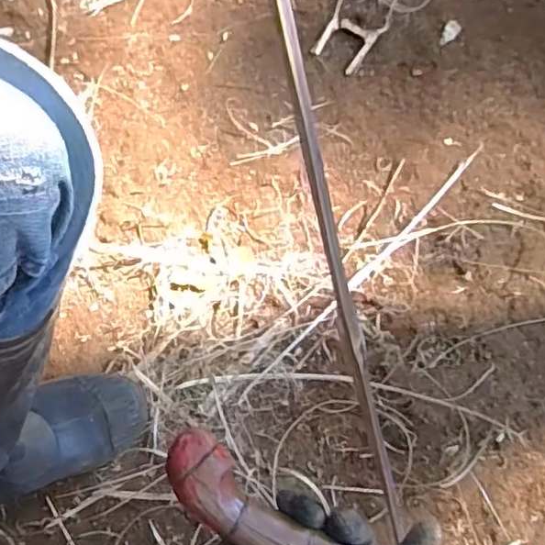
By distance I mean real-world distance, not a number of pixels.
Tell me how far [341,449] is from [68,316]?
0.34 metres

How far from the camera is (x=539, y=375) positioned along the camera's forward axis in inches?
28.19

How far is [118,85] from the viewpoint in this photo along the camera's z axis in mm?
811

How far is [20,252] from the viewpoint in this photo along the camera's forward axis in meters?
0.28

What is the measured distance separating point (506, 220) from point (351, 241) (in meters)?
0.19

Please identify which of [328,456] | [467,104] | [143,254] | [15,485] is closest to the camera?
[15,485]

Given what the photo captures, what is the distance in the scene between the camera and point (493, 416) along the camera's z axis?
0.68m

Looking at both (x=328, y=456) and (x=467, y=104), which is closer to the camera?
(x=328, y=456)

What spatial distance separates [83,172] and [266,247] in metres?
0.46

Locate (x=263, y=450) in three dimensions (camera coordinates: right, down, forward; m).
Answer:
(-0.011, 0.194, 0.634)

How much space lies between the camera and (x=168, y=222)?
73.2cm

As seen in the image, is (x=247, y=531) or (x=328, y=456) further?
(x=328, y=456)

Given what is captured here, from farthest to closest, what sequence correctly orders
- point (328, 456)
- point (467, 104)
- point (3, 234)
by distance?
point (467, 104) > point (328, 456) > point (3, 234)

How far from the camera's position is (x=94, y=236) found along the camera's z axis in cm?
71.6

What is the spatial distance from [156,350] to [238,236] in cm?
18.6

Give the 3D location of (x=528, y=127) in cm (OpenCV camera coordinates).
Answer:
(31.8, -17.8, 89.5)

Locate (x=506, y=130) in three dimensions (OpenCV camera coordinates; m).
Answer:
(0.290, -0.173, 0.886)

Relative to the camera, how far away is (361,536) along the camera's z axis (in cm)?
37.0

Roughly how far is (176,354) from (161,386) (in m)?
0.04

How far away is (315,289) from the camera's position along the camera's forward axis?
729mm

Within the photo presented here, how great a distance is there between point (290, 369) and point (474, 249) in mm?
283

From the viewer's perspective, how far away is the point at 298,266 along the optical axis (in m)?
0.74
